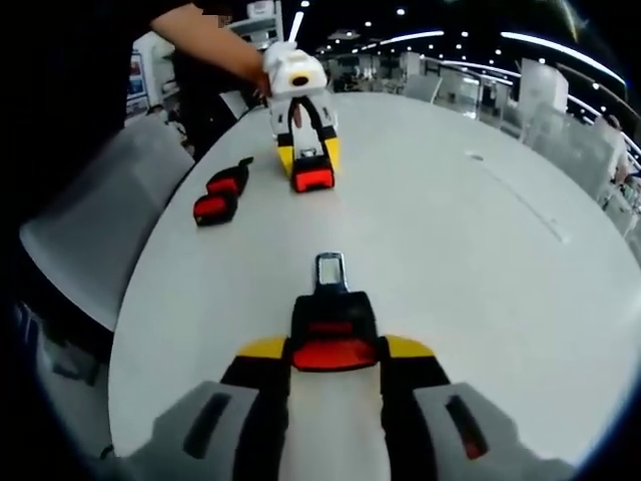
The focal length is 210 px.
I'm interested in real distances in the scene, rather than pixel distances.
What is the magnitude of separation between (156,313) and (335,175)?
0.909 feet

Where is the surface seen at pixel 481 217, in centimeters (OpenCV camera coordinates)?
(18.6, -3.3, 20.7)

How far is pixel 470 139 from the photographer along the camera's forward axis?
1.458 ft

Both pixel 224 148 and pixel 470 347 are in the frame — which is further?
pixel 224 148

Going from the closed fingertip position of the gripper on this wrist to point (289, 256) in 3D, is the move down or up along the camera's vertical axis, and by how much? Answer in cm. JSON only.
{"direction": "up", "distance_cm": 5.2}

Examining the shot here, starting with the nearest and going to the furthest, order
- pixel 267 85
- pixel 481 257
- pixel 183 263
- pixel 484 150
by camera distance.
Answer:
1. pixel 481 257
2. pixel 183 263
3. pixel 267 85
4. pixel 484 150

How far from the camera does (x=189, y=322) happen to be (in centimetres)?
14.1

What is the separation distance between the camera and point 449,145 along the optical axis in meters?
0.388

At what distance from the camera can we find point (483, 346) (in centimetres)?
11.0

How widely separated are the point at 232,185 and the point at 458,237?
0.901 ft

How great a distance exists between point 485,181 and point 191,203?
0.480 meters

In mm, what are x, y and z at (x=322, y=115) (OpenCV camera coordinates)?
(-8, -185, 262)

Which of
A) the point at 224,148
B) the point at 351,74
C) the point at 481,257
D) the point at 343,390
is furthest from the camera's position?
the point at 351,74

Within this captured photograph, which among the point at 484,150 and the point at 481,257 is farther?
the point at 484,150

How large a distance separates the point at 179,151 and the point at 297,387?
1.772 feet

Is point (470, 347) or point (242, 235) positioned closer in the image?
point (470, 347)

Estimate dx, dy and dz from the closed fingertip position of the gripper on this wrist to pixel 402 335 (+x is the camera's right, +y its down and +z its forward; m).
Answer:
(0.046, -0.001, 0.002)

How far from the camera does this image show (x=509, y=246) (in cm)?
17.2

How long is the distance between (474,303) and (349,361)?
0.113m

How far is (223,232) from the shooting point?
0.218m

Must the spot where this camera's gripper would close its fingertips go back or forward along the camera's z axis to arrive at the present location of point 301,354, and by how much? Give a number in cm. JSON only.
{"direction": "back", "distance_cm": 2.4}

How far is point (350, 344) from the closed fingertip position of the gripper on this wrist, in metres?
0.026

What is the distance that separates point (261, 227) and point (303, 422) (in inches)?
7.27

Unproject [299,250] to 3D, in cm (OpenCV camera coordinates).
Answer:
(-2.5, 0.4, 19.0)

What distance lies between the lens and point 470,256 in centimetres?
16.9

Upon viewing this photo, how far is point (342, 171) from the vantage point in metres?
0.296

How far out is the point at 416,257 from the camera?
17.5cm
